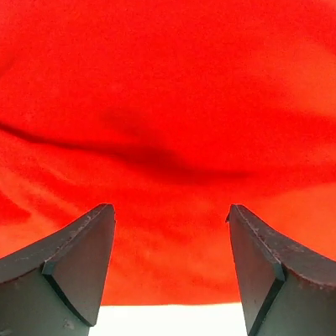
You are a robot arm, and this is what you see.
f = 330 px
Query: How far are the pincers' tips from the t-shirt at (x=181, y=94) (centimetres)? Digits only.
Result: 5.9
